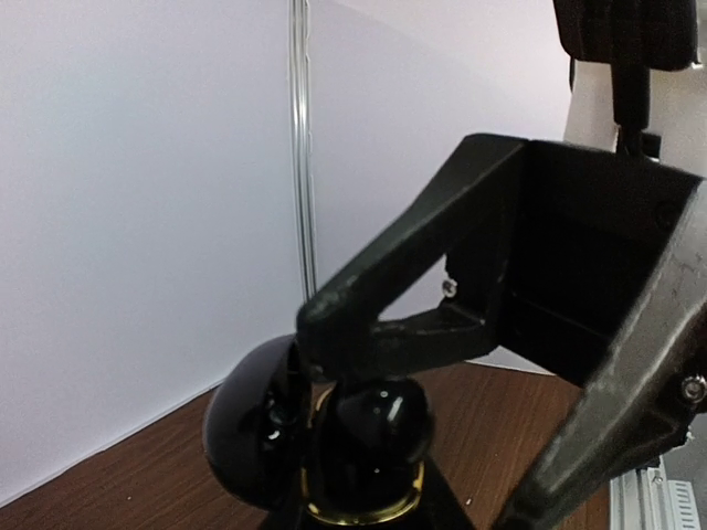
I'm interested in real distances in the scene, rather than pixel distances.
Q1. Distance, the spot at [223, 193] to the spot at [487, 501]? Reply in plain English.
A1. Somewhere around 707 millimeters.

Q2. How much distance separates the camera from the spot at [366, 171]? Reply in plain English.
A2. That's 829 millimeters.

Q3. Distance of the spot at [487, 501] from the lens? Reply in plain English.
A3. I'd estimate 386 millimeters.

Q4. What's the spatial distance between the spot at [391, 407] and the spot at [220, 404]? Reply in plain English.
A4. Approximately 39 millimeters.

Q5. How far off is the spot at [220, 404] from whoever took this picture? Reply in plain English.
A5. Roughly 78 millimeters.

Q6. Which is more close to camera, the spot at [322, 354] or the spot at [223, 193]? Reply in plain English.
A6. The spot at [322, 354] is closer to the camera.

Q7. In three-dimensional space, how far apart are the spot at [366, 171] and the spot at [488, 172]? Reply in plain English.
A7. Estimated: 781 millimeters.

